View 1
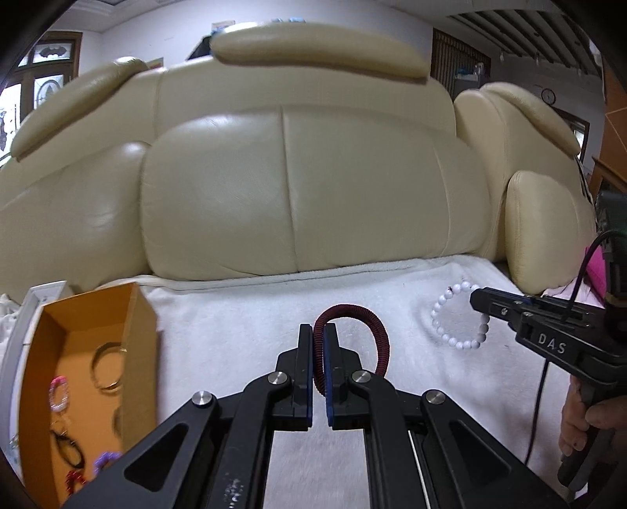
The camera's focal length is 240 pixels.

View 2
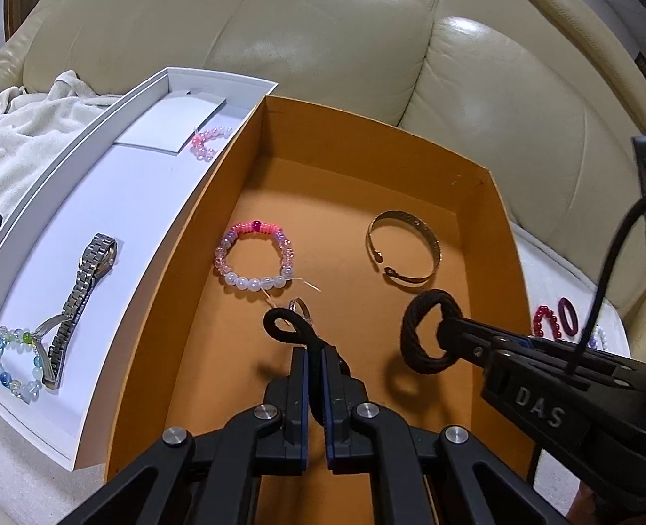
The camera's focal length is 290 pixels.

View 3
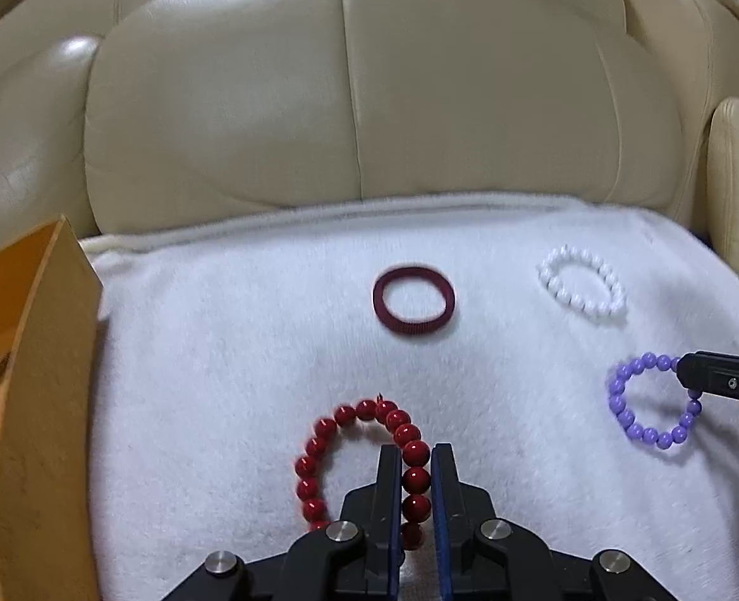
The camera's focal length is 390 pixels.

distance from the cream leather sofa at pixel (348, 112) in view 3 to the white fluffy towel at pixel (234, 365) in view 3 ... 196 mm
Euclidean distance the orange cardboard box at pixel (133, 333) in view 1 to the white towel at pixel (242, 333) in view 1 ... 123 mm
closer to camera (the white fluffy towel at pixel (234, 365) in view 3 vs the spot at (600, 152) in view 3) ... The white fluffy towel at pixel (234, 365) in view 3
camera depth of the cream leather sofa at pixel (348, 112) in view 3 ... 265 mm
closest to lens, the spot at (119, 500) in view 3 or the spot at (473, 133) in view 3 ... The spot at (119, 500) in view 3
